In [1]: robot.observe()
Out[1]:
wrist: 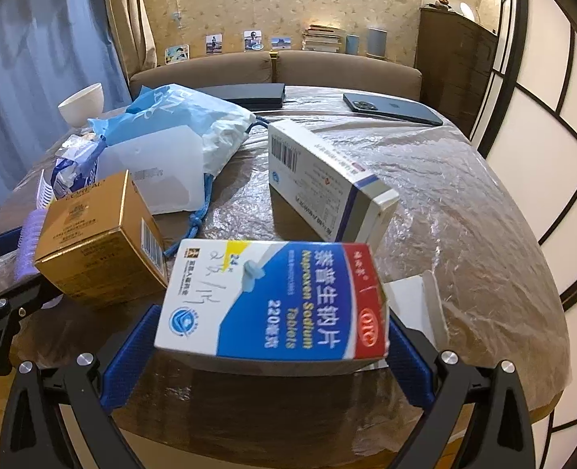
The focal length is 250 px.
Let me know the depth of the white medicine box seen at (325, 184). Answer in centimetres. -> 13 cm
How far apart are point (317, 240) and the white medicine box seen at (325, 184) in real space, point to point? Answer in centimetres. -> 4 cm
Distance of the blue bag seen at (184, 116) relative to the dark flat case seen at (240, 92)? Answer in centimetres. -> 16 cm
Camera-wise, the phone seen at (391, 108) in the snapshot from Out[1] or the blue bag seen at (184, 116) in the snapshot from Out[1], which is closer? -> the blue bag
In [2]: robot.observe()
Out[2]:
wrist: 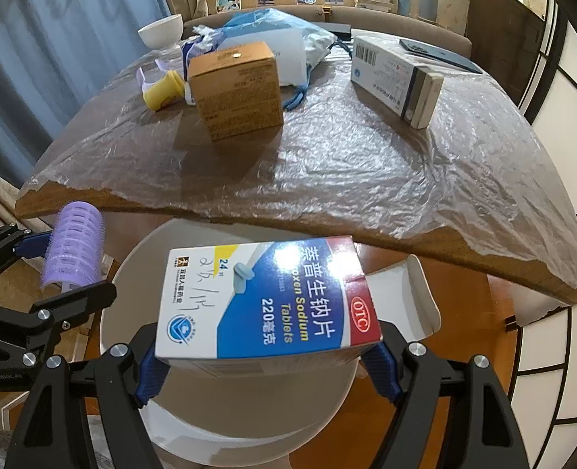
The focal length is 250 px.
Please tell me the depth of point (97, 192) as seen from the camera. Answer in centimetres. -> 16 cm
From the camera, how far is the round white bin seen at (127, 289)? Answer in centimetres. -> 13 cm
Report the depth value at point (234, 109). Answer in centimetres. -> 15 cm
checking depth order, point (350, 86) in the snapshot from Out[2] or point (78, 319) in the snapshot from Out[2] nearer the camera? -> point (78, 319) in the snapshot from Out[2]
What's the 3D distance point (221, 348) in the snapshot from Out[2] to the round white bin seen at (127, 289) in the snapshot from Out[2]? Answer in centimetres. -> 10 cm
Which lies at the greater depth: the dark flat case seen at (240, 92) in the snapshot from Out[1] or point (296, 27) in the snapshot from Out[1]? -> point (296, 27) in the snapshot from Out[1]
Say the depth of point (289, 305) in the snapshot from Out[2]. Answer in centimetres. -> 7 cm
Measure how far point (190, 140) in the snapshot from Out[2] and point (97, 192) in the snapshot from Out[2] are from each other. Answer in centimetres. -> 9 cm
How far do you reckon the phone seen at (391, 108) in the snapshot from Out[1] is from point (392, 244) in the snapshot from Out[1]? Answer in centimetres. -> 24 cm
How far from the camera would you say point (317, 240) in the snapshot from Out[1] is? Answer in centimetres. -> 15 cm
